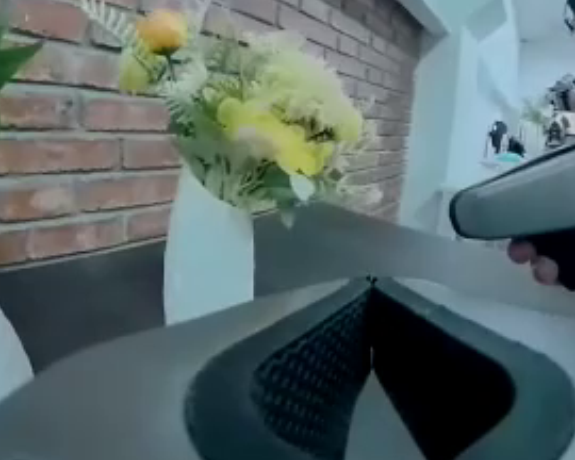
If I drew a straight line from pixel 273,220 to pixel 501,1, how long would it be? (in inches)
approx. 52.9 inches
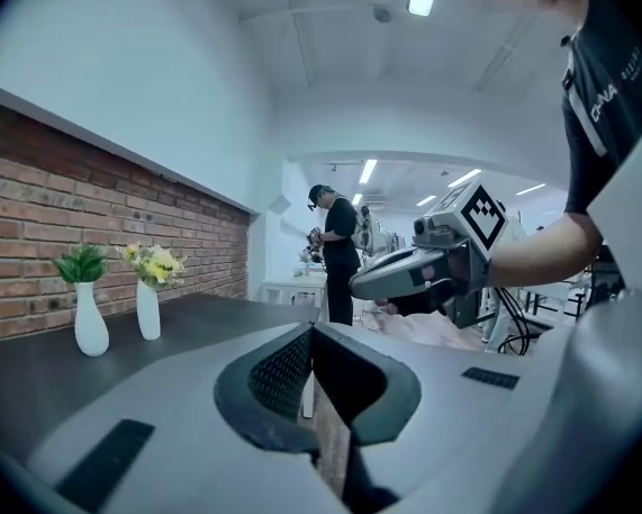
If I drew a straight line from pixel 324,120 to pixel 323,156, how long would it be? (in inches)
approx. 17.4 inches
